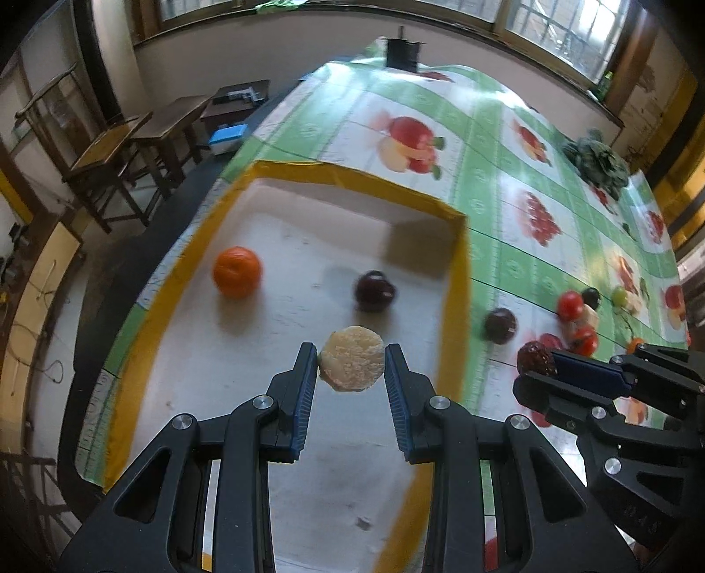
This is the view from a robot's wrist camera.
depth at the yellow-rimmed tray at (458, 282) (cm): 18.2
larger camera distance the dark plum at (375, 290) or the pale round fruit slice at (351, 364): dark plum
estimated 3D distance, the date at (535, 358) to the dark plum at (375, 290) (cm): 11.1
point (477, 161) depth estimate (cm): 29.6
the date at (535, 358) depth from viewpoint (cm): 10.6
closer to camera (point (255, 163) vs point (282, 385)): point (282, 385)
